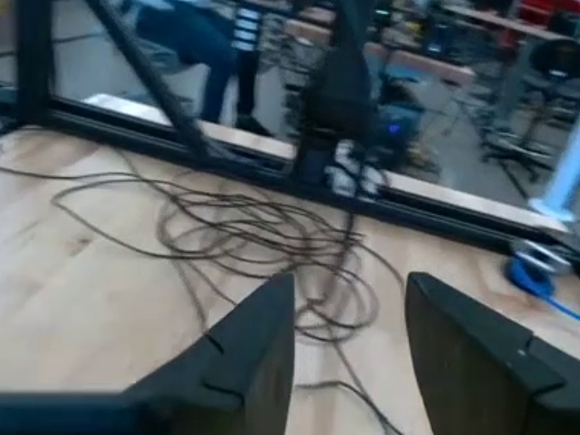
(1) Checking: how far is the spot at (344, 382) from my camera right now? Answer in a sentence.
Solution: The depth of the spot at (344, 382) is 36 centimeters.
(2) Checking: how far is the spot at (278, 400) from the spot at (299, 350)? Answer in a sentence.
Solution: The segment joining the spot at (278, 400) and the spot at (299, 350) has a length of 31 centimeters.
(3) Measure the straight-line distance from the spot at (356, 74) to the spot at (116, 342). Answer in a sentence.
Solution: Going straight from the spot at (356, 74) to the spot at (116, 342) covers 37 centimeters.
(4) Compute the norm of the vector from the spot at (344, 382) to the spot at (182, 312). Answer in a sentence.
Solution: Going straight from the spot at (344, 382) to the spot at (182, 312) covers 14 centimeters.
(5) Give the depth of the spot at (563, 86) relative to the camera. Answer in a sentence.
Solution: From the look of it, the spot at (563, 86) is 333 centimeters from the camera.
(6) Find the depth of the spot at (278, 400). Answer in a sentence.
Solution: The spot at (278, 400) appears at a camera distance of 8 centimeters.
